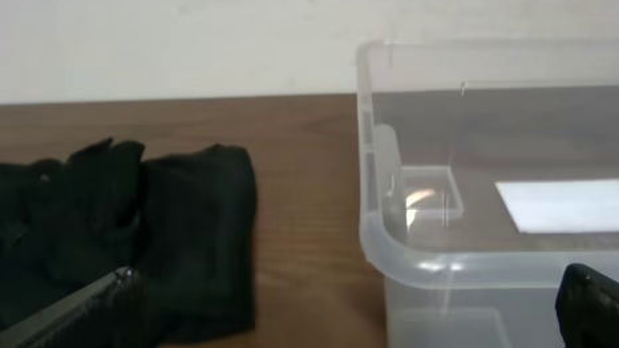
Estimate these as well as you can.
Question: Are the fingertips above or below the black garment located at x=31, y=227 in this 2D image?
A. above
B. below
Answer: B.

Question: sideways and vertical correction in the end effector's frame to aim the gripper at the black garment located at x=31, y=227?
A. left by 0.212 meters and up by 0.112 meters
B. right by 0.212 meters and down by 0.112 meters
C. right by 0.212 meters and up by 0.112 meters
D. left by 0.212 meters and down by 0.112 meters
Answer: D.

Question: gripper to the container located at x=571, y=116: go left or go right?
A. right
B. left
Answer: A.

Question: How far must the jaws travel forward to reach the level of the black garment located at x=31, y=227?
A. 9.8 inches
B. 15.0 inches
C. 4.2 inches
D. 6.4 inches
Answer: D.

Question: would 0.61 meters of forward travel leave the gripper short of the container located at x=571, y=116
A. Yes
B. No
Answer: B.

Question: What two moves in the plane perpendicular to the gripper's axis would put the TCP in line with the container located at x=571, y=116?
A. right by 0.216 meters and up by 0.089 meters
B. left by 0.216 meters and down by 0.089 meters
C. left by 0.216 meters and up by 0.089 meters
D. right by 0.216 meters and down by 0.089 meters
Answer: D.

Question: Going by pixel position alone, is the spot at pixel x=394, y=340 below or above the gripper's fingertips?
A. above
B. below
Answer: B.

